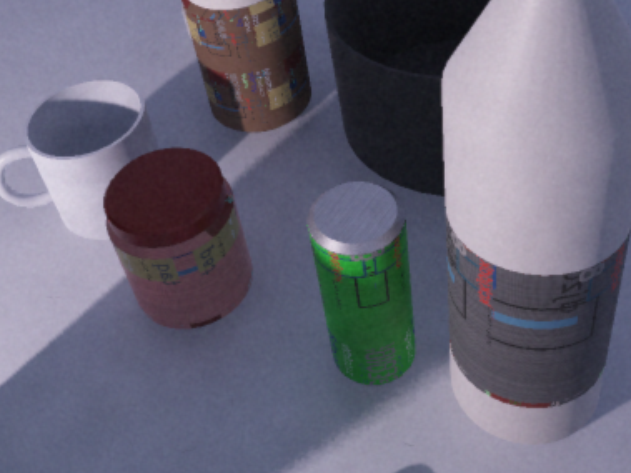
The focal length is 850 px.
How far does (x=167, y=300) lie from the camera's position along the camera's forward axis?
0.56 m

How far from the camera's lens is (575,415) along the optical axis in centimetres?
49.3

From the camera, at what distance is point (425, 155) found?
2.013 feet

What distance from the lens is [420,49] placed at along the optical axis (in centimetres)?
75.6

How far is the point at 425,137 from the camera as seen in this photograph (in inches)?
23.59

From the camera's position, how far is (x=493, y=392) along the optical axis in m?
0.48

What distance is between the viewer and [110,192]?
1.783ft

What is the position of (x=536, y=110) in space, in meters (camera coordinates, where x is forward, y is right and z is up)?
(0.330, 0.086, 0.049)

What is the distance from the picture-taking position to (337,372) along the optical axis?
0.55 m

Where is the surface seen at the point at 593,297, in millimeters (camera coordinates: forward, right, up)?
(412, 131, -28)

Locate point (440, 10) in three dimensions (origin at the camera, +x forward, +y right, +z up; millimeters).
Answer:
(736, 110, 198)

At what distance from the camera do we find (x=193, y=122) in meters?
0.73

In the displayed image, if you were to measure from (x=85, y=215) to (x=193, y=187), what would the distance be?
138 mm
